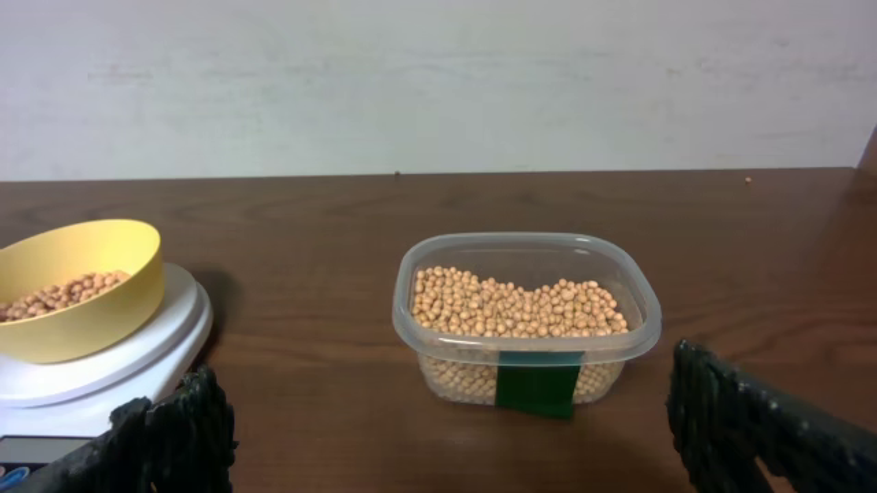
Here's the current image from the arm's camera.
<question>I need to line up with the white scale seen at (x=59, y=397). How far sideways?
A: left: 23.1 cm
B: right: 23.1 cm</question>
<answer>A</answer>
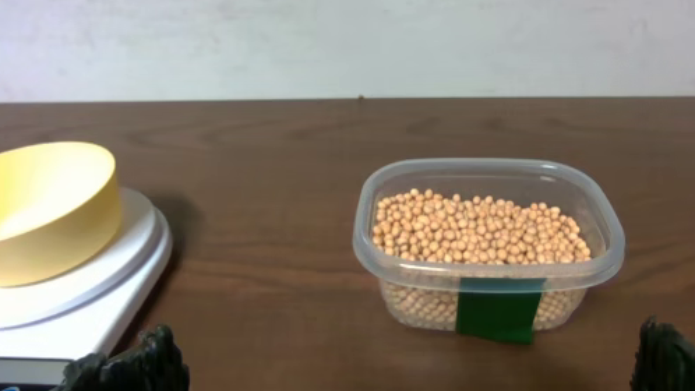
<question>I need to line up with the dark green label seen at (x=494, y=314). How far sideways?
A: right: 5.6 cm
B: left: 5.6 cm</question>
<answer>A</answer>
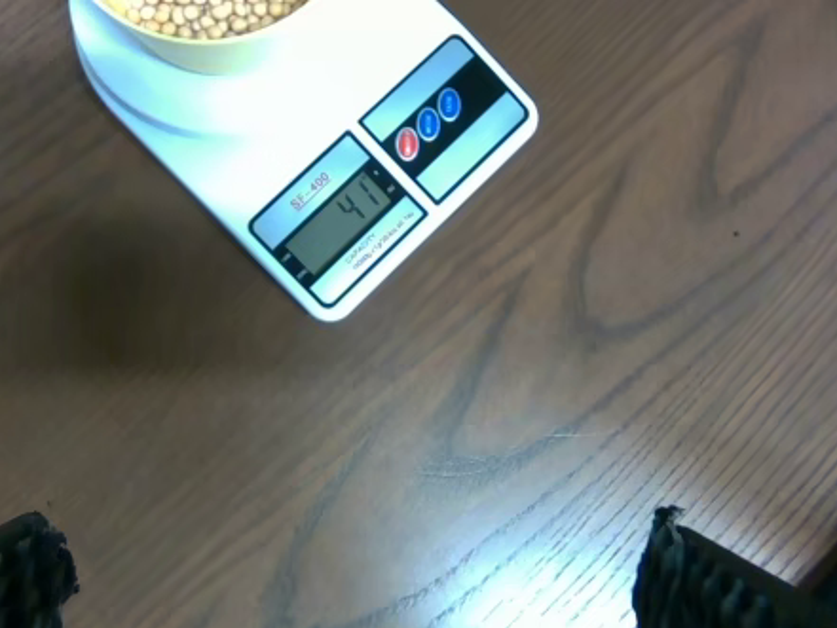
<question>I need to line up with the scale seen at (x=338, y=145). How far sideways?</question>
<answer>Left: 0.9 cm</answer>
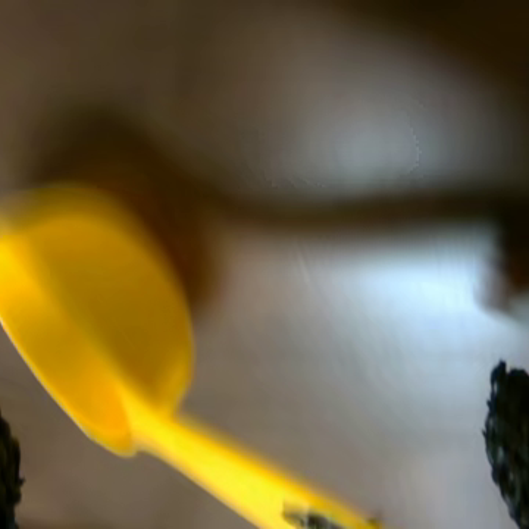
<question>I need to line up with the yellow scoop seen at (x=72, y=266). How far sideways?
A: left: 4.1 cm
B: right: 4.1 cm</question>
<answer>A</answer>
